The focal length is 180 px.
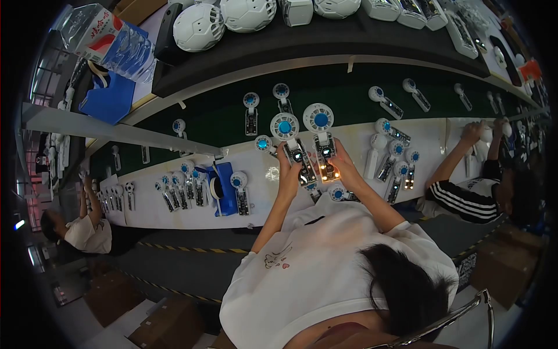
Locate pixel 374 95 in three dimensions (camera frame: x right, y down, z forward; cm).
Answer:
(34.1, -29.2, 57.9)

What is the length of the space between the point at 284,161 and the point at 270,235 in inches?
7.05

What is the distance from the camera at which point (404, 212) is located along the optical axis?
45.88 inches

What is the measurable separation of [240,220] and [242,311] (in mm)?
498

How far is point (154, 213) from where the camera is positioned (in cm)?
73.0

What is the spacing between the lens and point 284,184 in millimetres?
384

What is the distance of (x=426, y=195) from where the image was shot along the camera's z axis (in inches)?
22.79

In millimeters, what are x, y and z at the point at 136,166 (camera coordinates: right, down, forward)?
(-821, -26, 733)

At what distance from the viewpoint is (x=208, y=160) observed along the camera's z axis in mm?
706

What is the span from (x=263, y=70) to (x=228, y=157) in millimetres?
508

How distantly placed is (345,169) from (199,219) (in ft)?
2.084

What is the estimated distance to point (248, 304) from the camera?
7.55 inches

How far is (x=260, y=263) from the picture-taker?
299 mm

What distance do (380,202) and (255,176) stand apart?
18.40 inches

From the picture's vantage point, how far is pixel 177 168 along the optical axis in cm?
69.2

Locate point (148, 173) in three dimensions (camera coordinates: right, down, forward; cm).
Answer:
(-69.7, 1.0, 71.8)

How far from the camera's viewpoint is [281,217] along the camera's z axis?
1.339 feet
